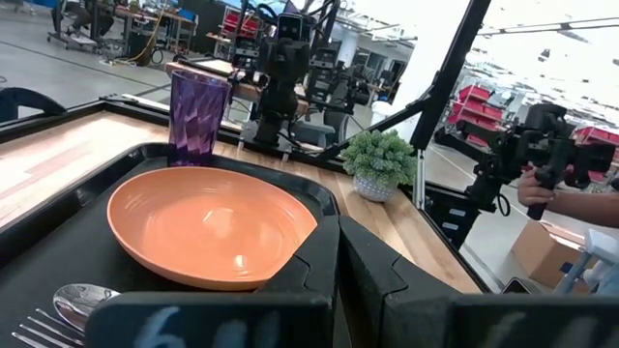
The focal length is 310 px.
Q1. How far away does the surface at column 310, row 112 sit from the point where this was shot, in feet?
A1. approximately 6.5 feet

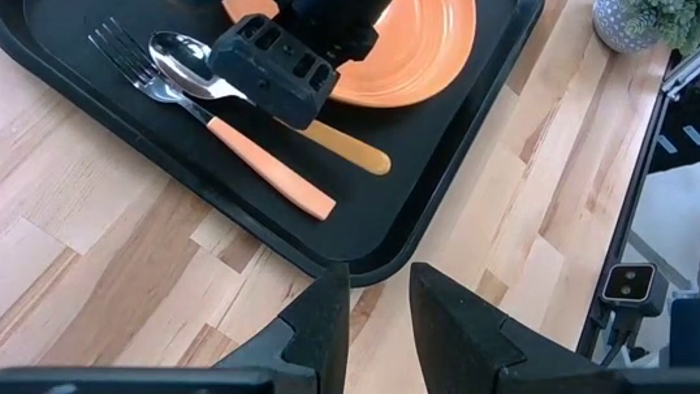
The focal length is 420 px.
Q2. How far away does the surface at column 16, row 234 sit from the point where this was shot, in feet?
A2. approximately 0.8 feet

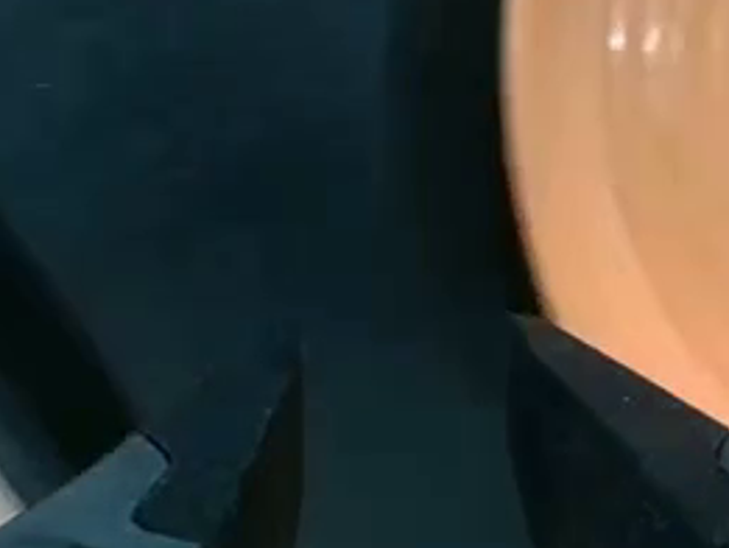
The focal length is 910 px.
Q3. How far away does the surface at column 238, row 339 sit from the point where this was shot, in feet?
A3. approximately 0.6 feet

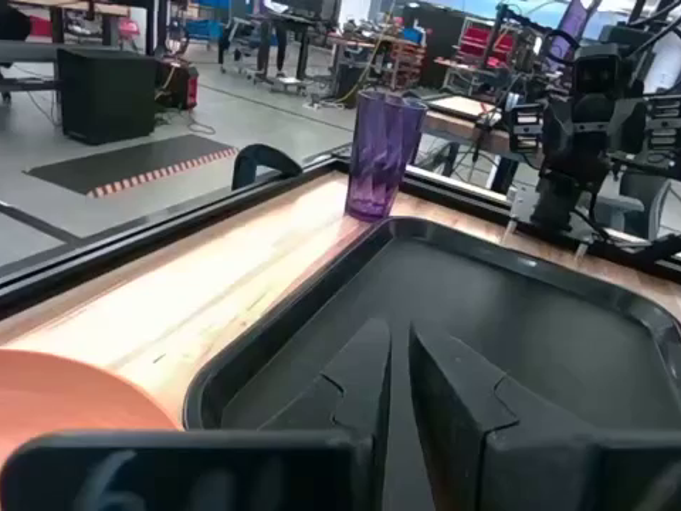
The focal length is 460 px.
Q4. How far away does the surface at column 355, row 156 sit from the point where this was shot, in feet?
A4. approximately 2.0 feet

